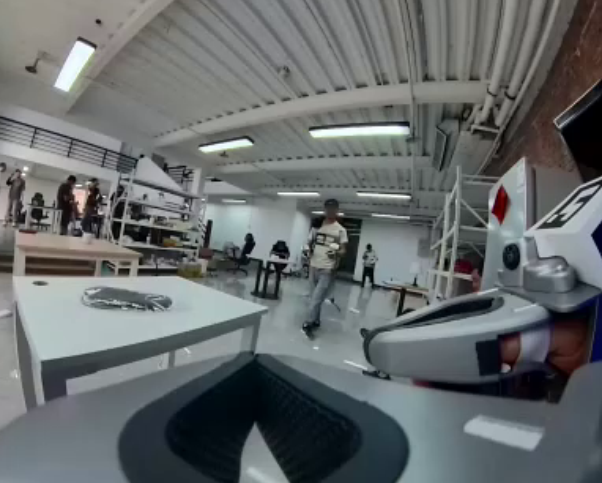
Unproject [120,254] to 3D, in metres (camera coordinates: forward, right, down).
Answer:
(1.587, -1.463, 0.117)

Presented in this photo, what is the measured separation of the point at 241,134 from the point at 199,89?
137.3 cm

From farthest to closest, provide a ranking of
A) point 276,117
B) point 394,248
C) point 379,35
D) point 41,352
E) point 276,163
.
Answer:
point 394,248 > point 276,163 > point 276,117 > point 379,35 > point 41,352

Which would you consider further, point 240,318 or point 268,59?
point 268,59

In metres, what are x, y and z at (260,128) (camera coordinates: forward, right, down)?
(3.723, -0.625, -1.905)

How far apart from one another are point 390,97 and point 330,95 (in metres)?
0.699

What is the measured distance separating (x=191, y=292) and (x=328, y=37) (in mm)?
2362

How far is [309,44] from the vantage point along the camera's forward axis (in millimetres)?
1918

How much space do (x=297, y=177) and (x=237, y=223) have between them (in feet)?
6.494

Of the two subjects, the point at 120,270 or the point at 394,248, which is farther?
the point at 394,248

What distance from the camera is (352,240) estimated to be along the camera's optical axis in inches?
273.57

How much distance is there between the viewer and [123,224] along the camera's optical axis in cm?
344.3

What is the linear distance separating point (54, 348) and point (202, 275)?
16.278ft

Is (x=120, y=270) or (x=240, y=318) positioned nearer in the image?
(x=240, y=318)

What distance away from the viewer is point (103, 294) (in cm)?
55.3

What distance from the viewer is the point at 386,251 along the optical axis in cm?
664.7

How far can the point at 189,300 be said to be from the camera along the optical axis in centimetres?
83.8

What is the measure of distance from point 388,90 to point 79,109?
4830 millimetres

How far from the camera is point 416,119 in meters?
2.941

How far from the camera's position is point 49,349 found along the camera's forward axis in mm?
265

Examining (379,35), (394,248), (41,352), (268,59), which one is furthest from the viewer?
(394,248)

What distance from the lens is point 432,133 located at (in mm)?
3242

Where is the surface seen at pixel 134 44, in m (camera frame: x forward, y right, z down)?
(1.689, -1.668, -2.156)
